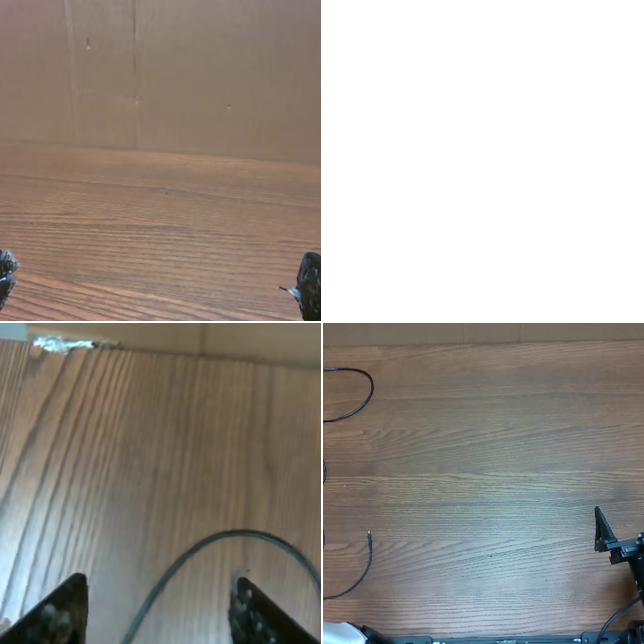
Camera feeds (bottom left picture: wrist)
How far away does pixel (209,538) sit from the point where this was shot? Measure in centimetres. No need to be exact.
24 centimetres.
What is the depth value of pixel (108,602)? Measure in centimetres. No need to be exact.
24 centimetres.
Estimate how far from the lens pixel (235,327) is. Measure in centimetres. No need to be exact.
23 centimetres.
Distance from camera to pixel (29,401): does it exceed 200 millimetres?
Yes.
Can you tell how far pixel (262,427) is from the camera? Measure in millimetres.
249 millimetres.
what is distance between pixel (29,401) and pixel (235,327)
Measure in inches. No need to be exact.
7 inches.
